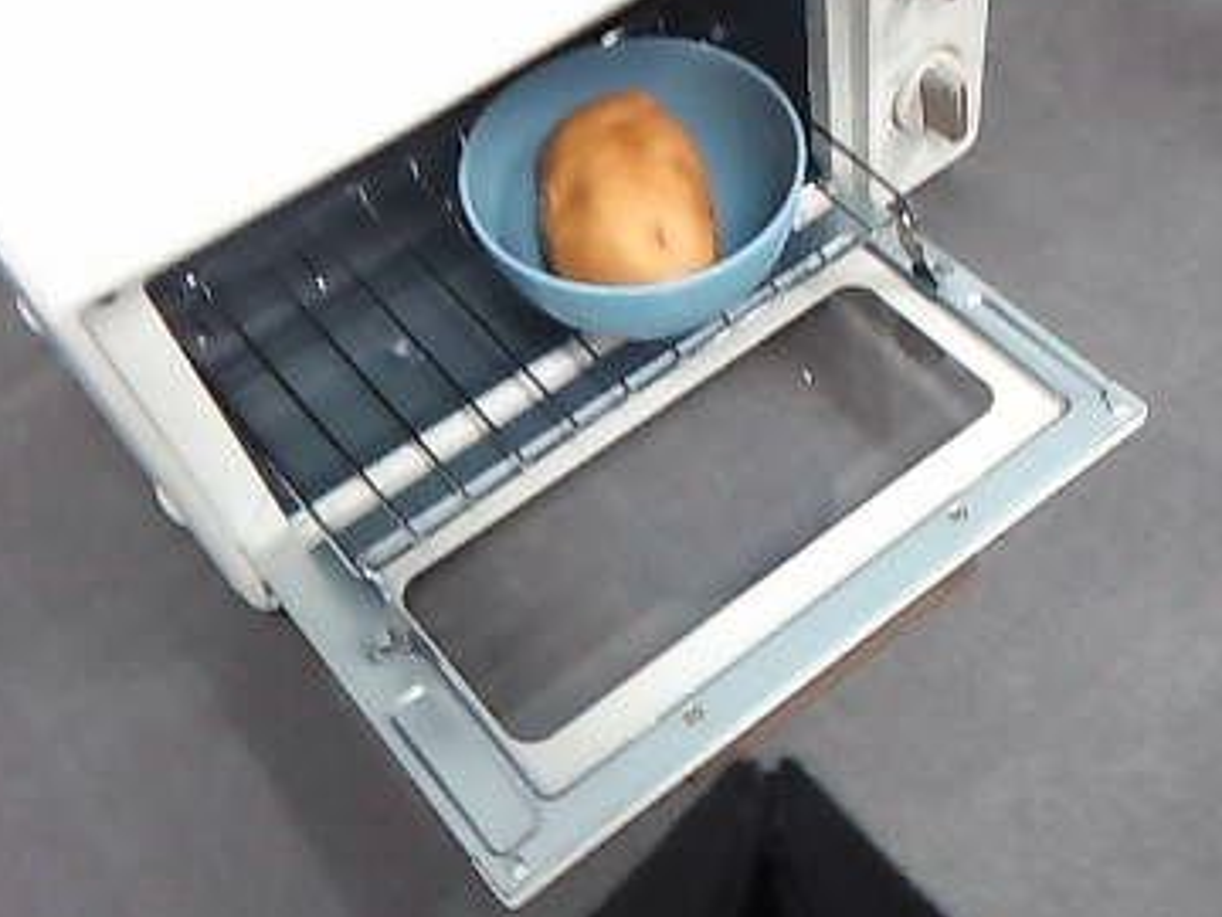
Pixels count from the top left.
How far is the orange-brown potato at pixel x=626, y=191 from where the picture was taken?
55.3 cm
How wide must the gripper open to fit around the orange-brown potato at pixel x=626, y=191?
6.3 cm
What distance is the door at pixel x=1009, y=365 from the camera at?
59.1 cm
